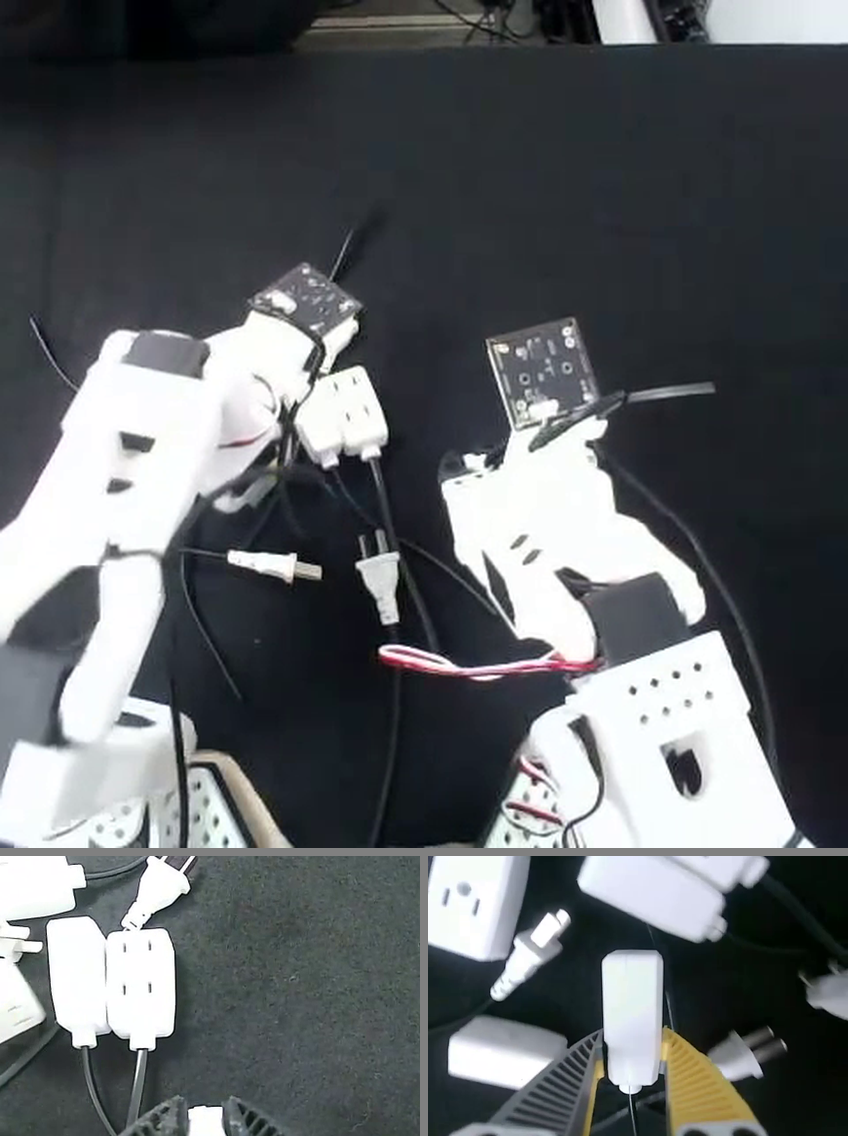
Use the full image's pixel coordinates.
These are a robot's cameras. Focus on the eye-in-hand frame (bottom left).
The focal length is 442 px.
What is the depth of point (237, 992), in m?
0.219
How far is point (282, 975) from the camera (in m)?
0.220
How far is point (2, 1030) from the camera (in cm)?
20.0
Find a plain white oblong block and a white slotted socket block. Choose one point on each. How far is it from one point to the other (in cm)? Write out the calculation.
Plain white oblong block: pixel (77, 983), depth: about 19.3 cm
White slotted socket block: pixel (139, 987), depth: about 20.1 cm
Offset in the image plane: about 2.5 cm
Depth offset = 20.1 - 19.3 = 0.8 cm
Total distance = sqrt(offset in the image plane^2 + depth offset^2) = sqrt(2.5^2 + 0.8^2) = 2.6 cm
